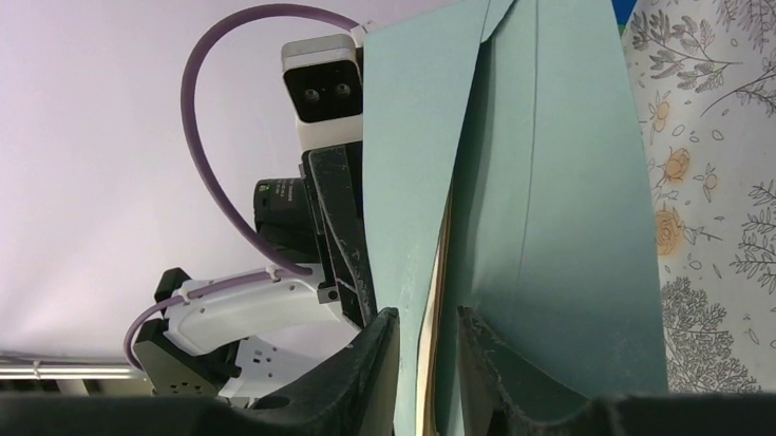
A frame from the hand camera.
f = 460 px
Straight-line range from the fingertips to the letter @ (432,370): 1.9 cm.
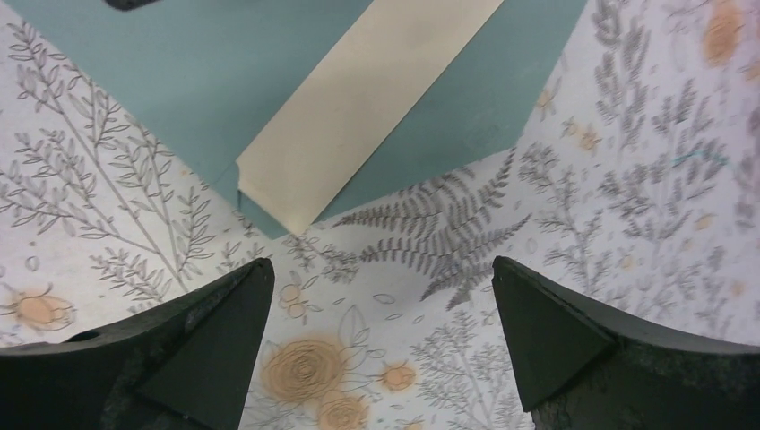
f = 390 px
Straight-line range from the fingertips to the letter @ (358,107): 7.1 cm.
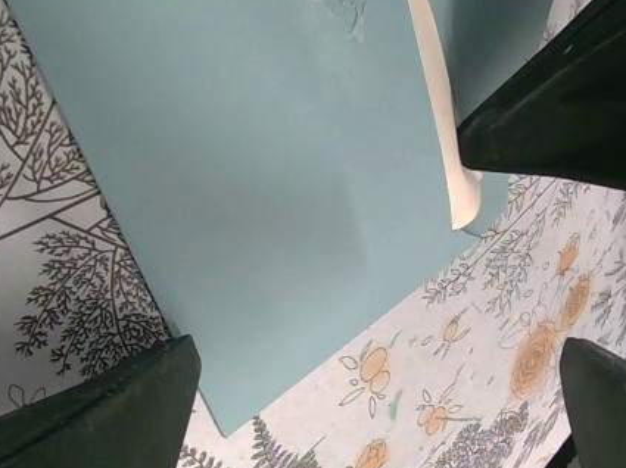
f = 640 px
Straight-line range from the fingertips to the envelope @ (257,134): 5.7 cm.
